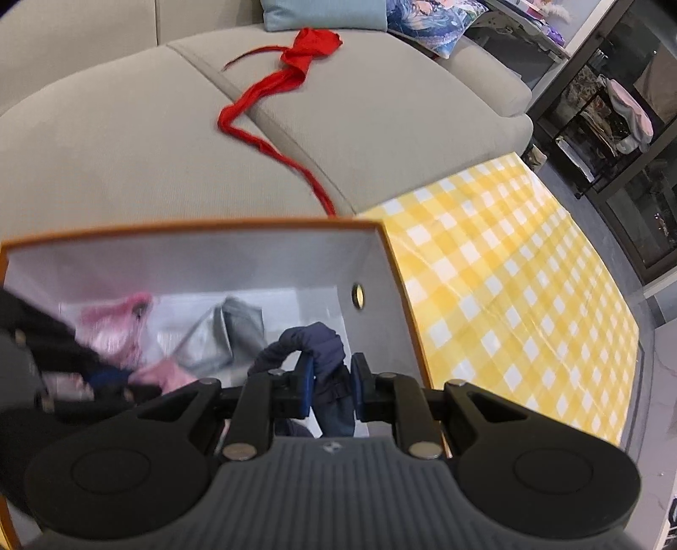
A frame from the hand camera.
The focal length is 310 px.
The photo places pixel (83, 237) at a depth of 158 mm.
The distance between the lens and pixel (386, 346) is 234 mm.
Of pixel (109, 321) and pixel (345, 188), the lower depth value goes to pixel (109, 321).
